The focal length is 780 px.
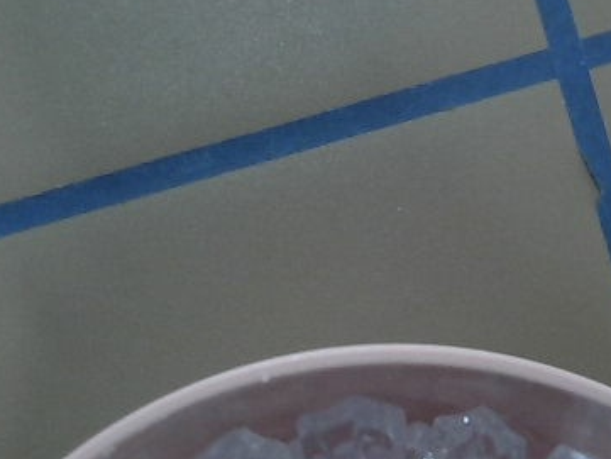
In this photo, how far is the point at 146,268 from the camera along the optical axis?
247 mm

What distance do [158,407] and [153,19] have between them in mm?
152

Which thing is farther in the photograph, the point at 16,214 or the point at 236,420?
the point at 16,214

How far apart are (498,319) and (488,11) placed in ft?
0.319

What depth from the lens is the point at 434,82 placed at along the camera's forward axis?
0.249m

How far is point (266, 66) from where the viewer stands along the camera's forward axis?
0.830 ft

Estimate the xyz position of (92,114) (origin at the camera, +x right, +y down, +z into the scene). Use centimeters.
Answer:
(-6.7, -3.6, 25.5)

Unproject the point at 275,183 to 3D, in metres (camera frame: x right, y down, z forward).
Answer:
(-0.009, -0.014, 0.248)

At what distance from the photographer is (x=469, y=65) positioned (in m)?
0.249

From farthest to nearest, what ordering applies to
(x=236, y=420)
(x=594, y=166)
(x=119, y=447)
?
(x=594, y=166) → (x=236, y=420) → (x=119, y=447)

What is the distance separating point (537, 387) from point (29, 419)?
0.165 meters

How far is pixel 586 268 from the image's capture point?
23.8 centimetres

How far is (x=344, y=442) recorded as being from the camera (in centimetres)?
18.6

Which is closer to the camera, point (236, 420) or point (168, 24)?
point (236, 420)

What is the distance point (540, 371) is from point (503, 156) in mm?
116

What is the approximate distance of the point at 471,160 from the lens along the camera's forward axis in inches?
9.63

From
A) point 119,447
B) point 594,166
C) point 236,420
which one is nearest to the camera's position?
point 119,447

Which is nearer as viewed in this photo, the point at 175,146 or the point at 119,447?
the point at 119,447

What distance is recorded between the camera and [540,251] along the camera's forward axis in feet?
0.786

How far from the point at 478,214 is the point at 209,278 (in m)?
0.086

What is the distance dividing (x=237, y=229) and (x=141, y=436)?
4.19 inches

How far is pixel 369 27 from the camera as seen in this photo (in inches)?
9.93

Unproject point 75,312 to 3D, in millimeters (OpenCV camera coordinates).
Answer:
(-71, 26, 247)
